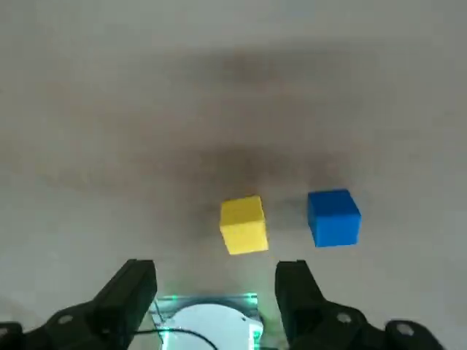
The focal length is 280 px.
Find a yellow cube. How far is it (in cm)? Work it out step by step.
Pixel: (242, 224)
Edges: (239, 199), (246, 253)
Size in pixels = √((246 − 239)² + (253 − 199)²) = 54 px
Physical size ≈ 6.8 cm
Depth = focal length × physical size ÷ size in pixels = 280 × 6.8 ÷ 54 = 35.3 cm
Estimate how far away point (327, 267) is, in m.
0.44
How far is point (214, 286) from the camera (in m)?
0.47
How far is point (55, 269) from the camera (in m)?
0.45
